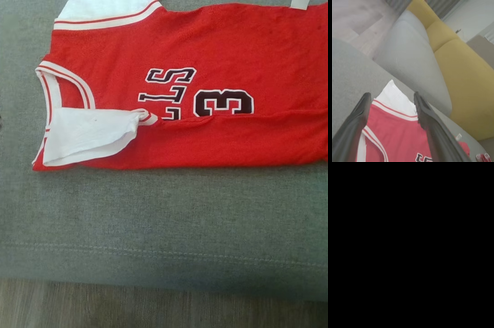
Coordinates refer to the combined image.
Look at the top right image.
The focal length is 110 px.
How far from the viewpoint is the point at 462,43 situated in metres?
1.356

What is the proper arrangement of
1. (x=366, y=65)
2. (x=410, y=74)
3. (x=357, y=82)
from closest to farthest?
(x=357, y=82) < (x=366, y=65) < (x=410, y=74)

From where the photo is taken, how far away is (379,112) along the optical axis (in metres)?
0.244

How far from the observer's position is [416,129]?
0.308m

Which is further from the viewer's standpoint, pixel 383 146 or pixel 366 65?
pixel 366 65

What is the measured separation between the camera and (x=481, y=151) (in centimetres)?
66.3

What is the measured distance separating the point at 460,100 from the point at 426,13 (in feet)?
7.020

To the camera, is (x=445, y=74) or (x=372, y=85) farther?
(x=445, y=74)

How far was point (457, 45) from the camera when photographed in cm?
135.5

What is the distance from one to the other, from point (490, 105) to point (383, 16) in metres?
2.026

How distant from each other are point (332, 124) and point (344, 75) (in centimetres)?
11.7

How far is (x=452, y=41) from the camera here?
1.486 meters

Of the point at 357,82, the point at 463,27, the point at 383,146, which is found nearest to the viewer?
the point at 383,146

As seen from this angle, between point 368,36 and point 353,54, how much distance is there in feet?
3.232

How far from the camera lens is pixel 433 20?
238.9 centimetres

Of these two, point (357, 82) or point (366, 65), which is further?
point (366, 65)

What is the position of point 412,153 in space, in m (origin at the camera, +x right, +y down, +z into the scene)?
(-0.002, 0.165, 0.254)

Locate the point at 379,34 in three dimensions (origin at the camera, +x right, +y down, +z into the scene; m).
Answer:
(-0.439, -0.605, 1.366)

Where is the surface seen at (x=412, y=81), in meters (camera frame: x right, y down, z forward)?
(-0.005, 0.001, 0.603)

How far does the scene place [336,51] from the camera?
26.6 centimetres

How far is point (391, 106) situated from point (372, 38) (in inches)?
45.26

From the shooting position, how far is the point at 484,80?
863 millimetres

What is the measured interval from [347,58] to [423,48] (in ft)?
2.647
